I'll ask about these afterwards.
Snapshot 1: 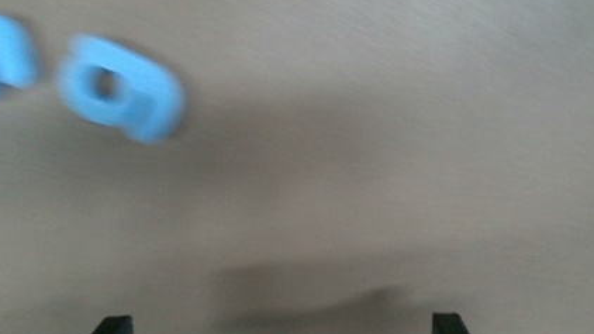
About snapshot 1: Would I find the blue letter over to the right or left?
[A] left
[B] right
A
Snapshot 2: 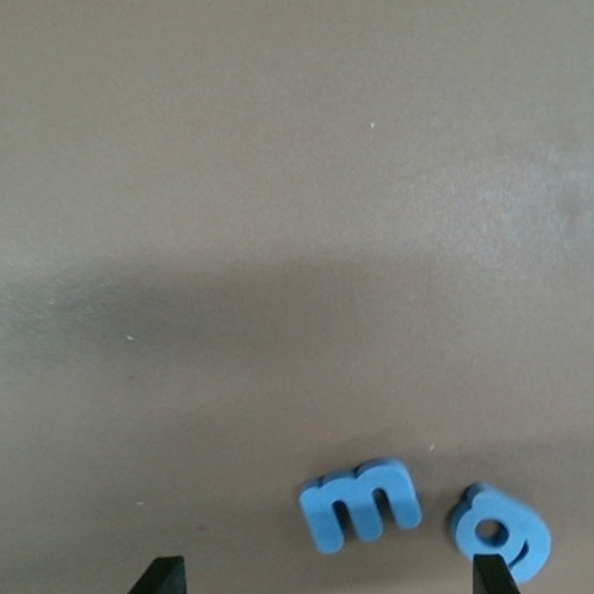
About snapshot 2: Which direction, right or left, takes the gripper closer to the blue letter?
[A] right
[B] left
A
